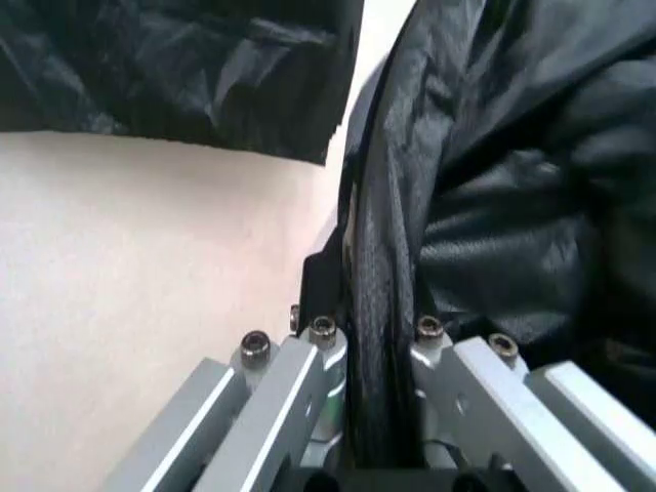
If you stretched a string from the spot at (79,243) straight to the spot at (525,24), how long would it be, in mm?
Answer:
approx. 360 mm
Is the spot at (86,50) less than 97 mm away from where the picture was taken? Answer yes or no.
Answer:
no
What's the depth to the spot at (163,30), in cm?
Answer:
approx. 25.7 cm
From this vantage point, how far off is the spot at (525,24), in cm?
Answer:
approx. 14.4 cm
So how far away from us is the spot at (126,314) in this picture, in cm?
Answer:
approx. 35.6 cm
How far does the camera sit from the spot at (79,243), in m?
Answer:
approx. 0.303 m
